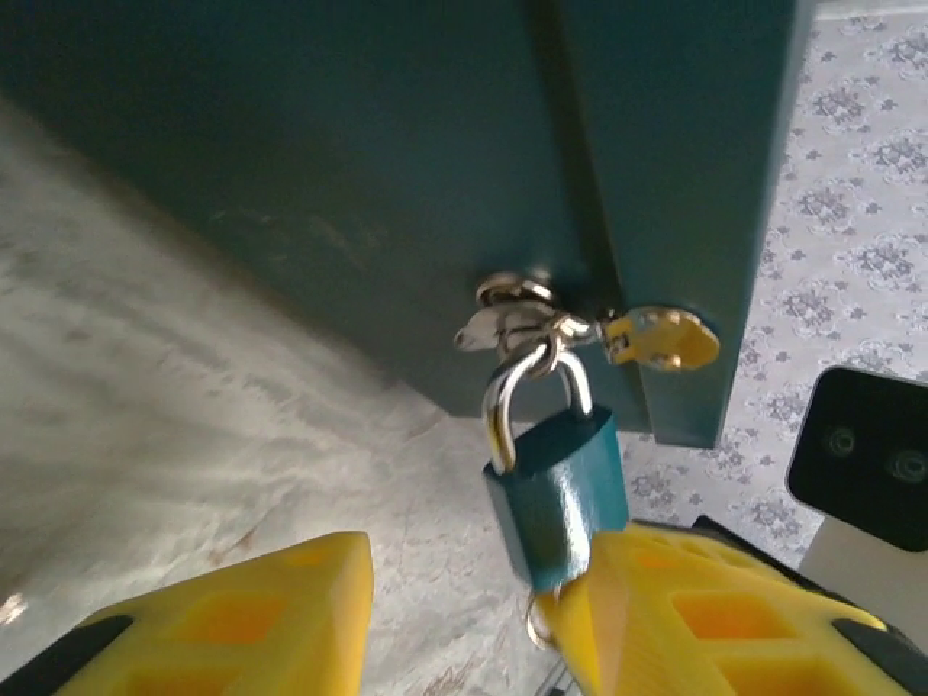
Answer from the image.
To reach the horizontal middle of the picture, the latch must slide left.
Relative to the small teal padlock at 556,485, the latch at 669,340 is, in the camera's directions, 1.5 cm to the right, 2.3 cm up and 0.7 cm back.
